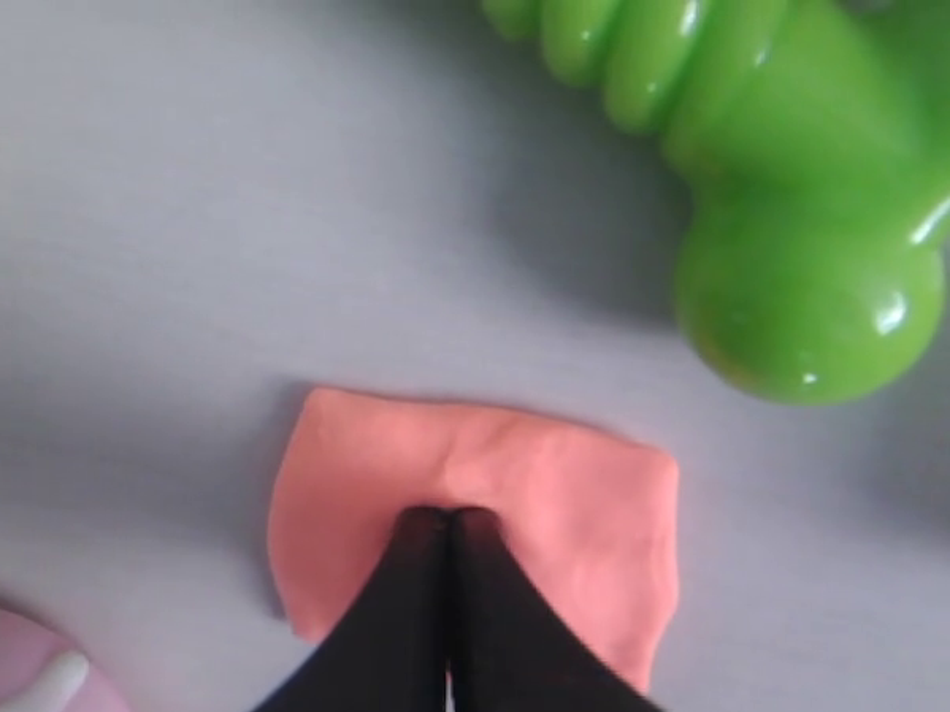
> How far should you strafe to line up with the green toy? Tell me briefly.
Looks like 3.2 centimetres to the right.
> on the wrist cam picture how far up or down is the green toy from where the fingers aim
Tell me briefly.
Move 6.9 centimetres up.
